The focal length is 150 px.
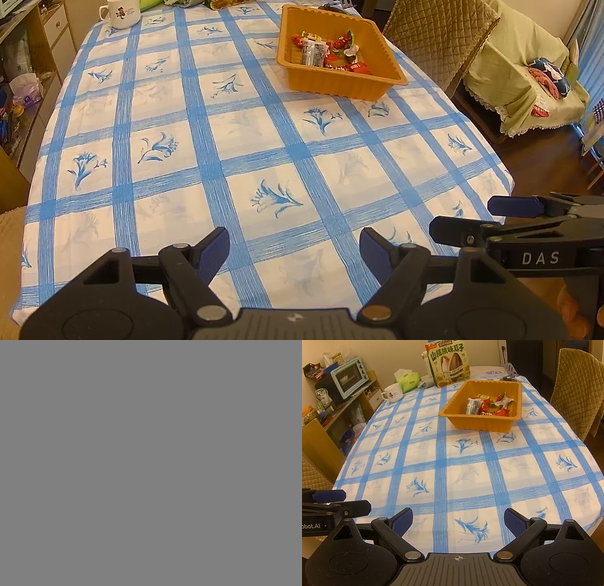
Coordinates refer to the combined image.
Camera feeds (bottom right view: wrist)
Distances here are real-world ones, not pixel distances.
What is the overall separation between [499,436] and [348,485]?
46.9cm

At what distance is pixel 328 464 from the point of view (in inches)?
35.75

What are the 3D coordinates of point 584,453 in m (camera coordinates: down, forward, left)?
(-0.032, 0.306, -0.344)

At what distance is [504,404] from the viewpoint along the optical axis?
48.0 centimetres

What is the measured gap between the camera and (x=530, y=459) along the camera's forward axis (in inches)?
13.11

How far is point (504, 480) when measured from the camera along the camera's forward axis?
0.31 metres

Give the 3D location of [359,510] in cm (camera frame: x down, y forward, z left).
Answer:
(5.3, 15.2, 10.8)

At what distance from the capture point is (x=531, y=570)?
4.2cm

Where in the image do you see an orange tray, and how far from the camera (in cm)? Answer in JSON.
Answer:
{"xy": [484, 424], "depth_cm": 39.9}

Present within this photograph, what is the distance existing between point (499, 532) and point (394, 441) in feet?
1.34

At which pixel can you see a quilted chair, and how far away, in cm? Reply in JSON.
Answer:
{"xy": [580, 396], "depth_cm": 61.9}

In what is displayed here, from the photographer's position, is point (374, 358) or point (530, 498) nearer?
point (530, 498)

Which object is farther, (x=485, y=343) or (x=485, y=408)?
(x=485, y=343)

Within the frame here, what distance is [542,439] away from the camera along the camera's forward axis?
1.202 feet

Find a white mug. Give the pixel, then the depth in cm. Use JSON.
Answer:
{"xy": [394, 393], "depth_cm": 70.3}

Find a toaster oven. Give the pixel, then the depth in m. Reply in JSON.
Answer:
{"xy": [349, 376], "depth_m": 1.031}

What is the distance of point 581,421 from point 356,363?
1.85 meters

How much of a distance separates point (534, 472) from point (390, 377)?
5.213 feet

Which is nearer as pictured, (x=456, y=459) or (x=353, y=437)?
(x=456, y=459)

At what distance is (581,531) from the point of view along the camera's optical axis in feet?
0.19

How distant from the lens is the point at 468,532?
25.6cm
